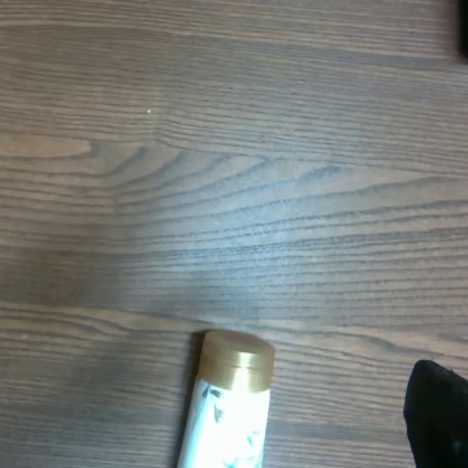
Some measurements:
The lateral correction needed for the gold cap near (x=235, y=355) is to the right.
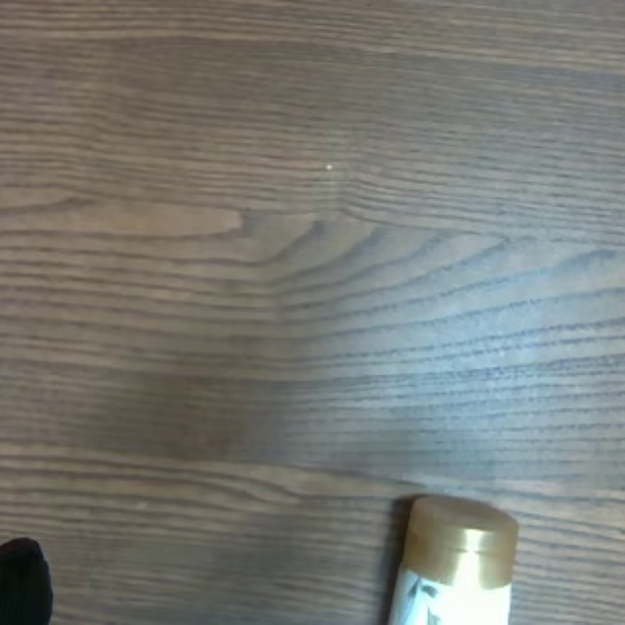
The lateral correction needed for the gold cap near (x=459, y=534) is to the right.
